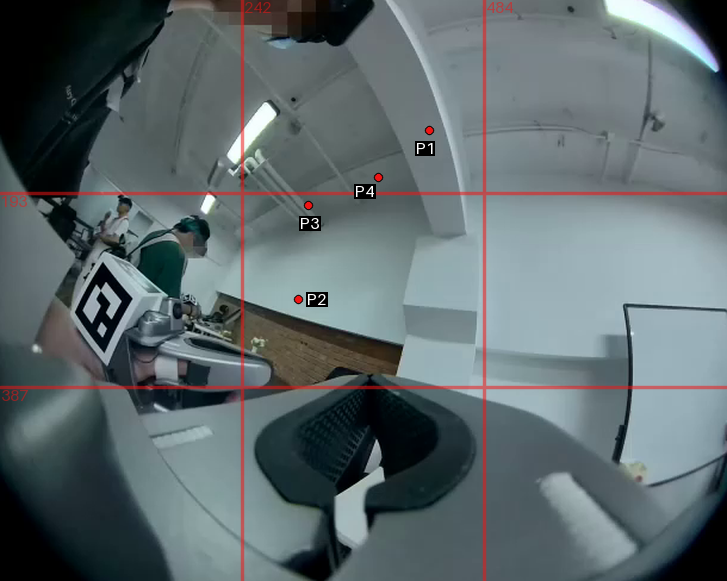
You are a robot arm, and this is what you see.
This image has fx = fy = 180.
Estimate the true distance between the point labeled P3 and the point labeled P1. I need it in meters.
2.44 m
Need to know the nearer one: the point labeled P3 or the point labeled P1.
The point labeled P1
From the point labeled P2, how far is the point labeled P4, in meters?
1.70 m
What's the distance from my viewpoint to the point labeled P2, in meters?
1.96 m
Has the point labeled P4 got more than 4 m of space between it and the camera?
No
